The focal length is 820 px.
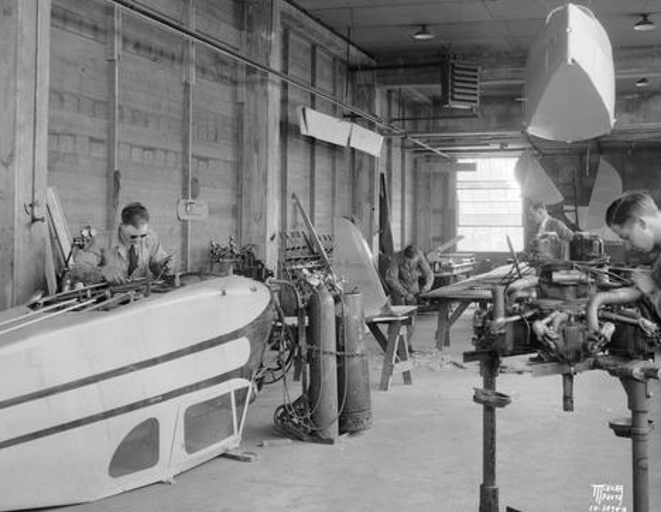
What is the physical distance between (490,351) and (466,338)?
21.8 feet

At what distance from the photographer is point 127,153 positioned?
665 cm

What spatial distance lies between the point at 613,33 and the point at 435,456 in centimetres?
757

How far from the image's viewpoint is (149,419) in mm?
4079

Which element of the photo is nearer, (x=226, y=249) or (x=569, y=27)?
(x=569, y=27)

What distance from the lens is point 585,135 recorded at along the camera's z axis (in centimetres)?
593

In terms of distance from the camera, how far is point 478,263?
54.1 ft

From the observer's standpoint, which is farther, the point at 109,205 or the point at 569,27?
the point at 109,205

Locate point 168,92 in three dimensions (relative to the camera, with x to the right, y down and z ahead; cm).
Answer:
(-142, -143, 726)

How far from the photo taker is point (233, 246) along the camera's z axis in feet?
26.5

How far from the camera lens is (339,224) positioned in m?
7.83

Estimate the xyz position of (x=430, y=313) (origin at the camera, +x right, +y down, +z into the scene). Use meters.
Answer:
(1.54, 0.89, 12.66)

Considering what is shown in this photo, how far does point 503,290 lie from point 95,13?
14.0 feet

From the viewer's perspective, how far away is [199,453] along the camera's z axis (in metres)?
4.51

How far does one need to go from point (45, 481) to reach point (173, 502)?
60 cm

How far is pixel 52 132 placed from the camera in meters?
5.77

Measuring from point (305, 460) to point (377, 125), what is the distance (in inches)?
311

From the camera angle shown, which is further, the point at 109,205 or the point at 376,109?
the point at 376,109

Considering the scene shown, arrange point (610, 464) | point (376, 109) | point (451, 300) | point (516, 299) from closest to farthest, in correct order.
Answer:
point (516, 299) < point (610, 464) < point (451, 300) < point (376, 109)

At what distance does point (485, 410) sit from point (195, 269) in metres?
4.72

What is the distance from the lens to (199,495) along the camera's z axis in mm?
4097

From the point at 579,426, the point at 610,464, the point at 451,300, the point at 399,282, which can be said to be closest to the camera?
the point at 610,464

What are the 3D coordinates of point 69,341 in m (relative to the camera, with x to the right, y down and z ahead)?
(-1.18, 0.39, 3.76)
